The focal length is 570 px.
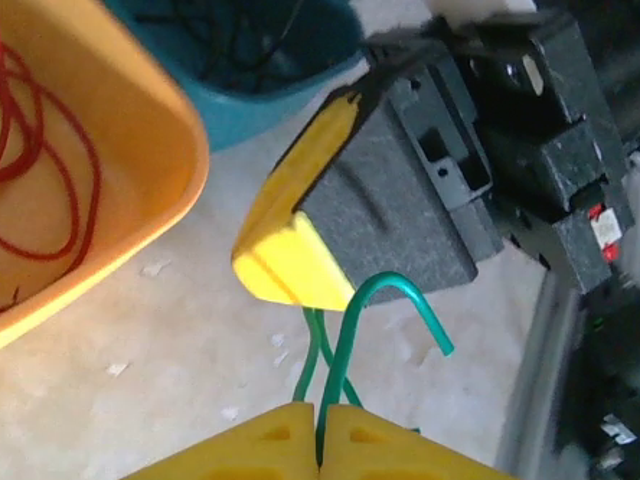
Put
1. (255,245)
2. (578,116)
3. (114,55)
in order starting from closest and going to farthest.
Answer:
(578,116) < (255,245) < (114,55)

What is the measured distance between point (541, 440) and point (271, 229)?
280 mm

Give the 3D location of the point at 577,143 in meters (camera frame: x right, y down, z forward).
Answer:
(0.058, -0.022, 0.128)

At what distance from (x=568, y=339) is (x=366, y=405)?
19.7 cm

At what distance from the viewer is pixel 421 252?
15.7 centimetres

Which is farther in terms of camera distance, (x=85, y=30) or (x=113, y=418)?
(x=85, y=30)

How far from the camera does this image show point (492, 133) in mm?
146

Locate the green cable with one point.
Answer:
(394, 281)

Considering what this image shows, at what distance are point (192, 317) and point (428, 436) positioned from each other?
145 millimetres

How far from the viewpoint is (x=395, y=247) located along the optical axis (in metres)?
0.155

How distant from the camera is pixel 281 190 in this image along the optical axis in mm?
168

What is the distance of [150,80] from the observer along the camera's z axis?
0.246m

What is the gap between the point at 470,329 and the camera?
0.370 metres

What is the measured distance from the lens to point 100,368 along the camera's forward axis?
0.790ft

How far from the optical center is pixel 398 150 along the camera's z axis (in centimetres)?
14.7

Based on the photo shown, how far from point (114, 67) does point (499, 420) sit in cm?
29.0

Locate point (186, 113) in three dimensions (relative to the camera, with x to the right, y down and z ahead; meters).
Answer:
(-0.058, -0.055, 0.244)

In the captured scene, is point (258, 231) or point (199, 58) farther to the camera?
point (199, 58)
